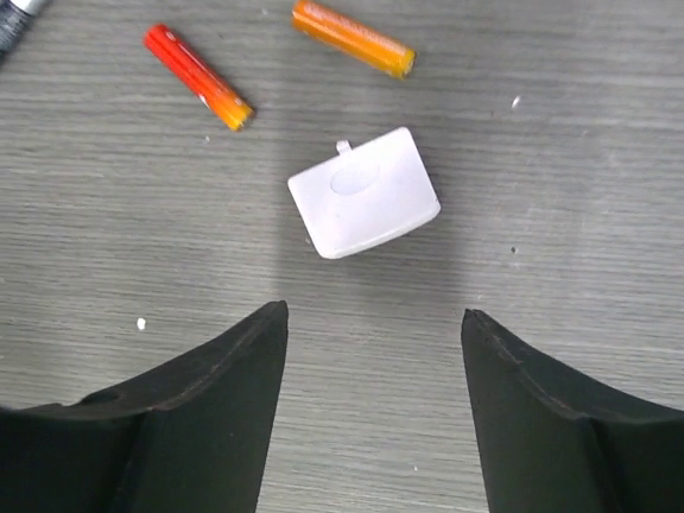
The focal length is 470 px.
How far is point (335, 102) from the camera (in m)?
0.17
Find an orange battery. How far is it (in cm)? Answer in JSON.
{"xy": [330, 27], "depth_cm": 15.1}
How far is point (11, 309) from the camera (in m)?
0.20
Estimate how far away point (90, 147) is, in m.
0.18
